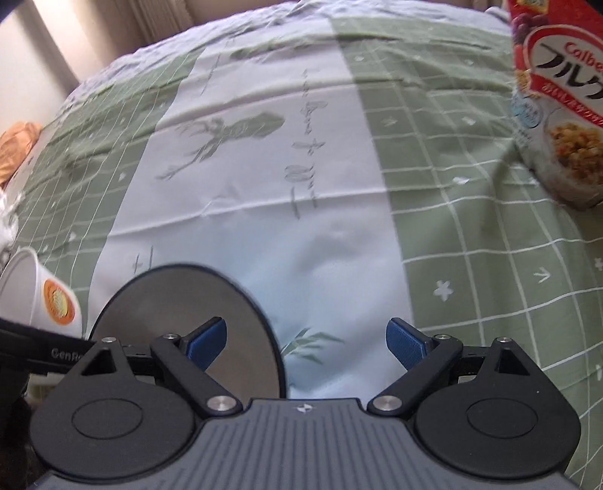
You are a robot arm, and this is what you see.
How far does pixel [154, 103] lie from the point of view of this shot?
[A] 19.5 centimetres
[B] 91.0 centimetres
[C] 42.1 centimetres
[C]
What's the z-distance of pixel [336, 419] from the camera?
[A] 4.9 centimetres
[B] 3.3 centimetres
[A]
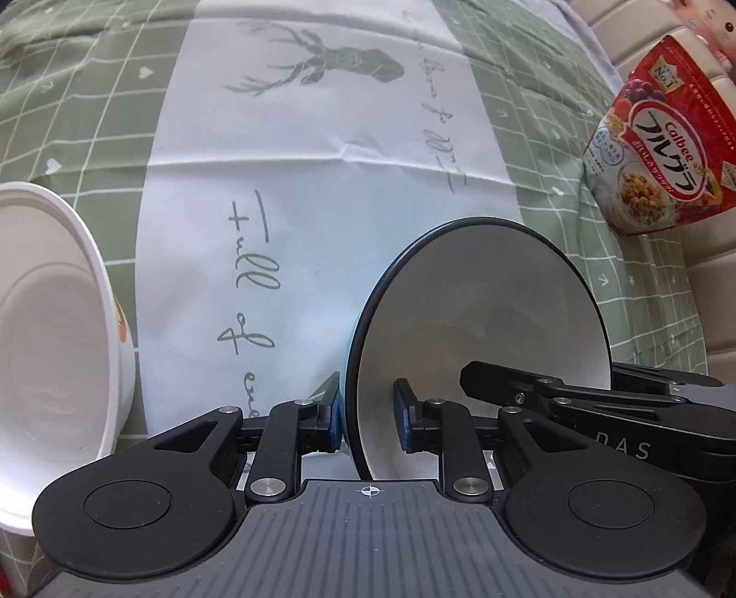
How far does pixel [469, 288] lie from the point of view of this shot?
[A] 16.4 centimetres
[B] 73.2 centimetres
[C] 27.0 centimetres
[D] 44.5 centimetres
[A]
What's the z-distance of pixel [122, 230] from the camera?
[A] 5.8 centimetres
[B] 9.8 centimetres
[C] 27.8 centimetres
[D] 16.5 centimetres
[D]
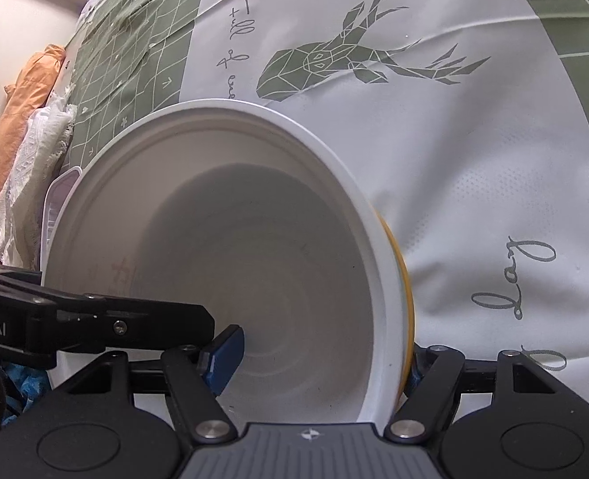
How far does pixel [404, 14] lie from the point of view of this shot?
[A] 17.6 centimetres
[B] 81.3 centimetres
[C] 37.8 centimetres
[A]
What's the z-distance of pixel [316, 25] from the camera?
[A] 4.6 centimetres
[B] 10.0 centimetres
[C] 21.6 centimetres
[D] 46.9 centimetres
[C]
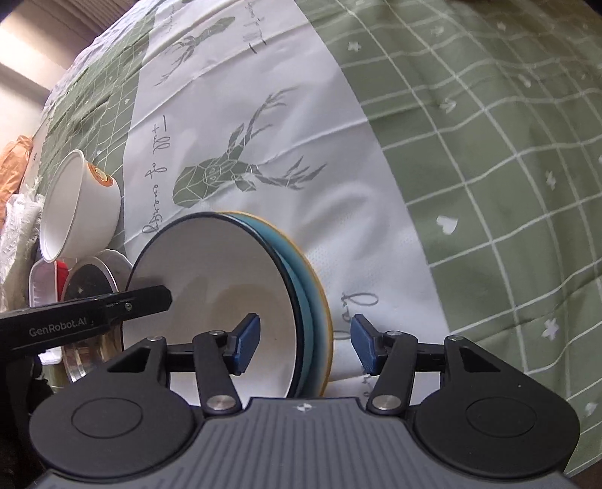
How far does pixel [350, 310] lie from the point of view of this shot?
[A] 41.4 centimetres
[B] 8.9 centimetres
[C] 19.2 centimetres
[C]
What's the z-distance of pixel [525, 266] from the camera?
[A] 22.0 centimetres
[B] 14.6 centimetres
[B]
